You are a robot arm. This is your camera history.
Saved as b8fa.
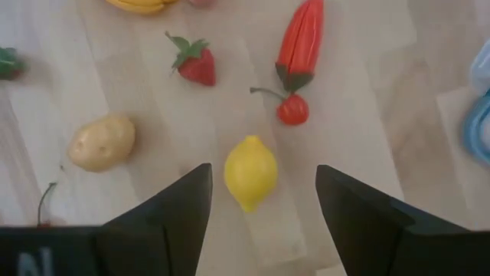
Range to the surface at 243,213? 0.228 meters
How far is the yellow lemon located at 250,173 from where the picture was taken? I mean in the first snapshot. 0.186 meters
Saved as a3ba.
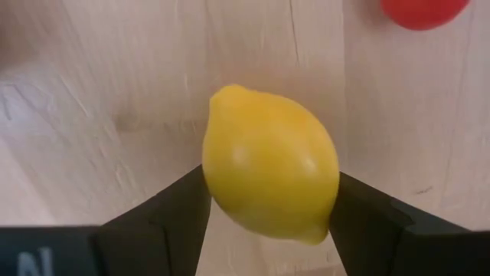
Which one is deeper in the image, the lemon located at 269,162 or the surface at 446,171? the surface at 446,171
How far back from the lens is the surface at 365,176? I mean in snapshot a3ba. 0.115 meters
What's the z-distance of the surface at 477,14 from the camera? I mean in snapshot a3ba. 0.090 meters
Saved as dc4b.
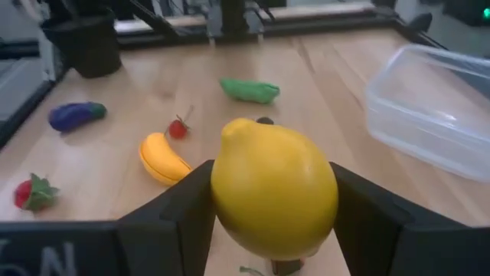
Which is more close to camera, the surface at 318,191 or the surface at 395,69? the surface at 318,191
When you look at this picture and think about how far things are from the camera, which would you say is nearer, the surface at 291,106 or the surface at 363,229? the surface at 363,229
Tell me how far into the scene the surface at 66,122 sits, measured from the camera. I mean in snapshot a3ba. 0.099 meters
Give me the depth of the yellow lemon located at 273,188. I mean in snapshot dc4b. 0.074 meters
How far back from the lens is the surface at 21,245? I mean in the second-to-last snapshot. 0.037 meters
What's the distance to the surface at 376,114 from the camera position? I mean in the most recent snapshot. 0.291 meters
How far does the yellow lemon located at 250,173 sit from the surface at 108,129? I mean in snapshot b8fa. 0.121 meters
